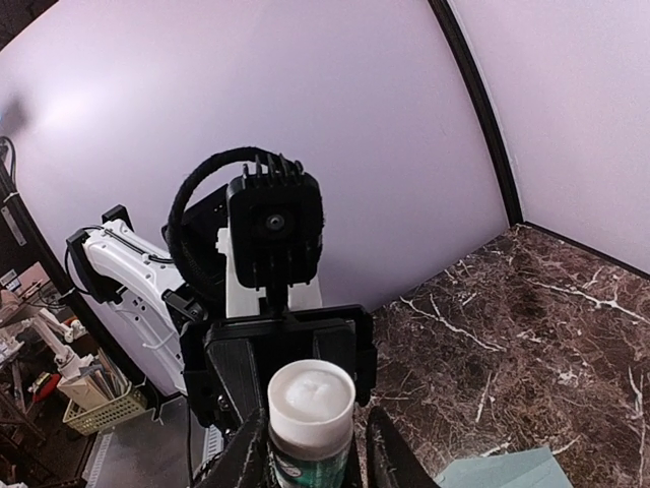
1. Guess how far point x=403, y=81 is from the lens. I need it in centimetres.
65.0 centimetres, roughly.
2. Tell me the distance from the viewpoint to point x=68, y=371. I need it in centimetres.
Maybe 102.7 centimetres.
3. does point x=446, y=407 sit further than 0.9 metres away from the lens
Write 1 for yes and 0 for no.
0
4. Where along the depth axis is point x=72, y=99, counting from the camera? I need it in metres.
It's 0.534 metres away.
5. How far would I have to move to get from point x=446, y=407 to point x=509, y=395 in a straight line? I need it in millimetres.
93 millimetres or so.
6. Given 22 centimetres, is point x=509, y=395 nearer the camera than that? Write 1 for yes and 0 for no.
0
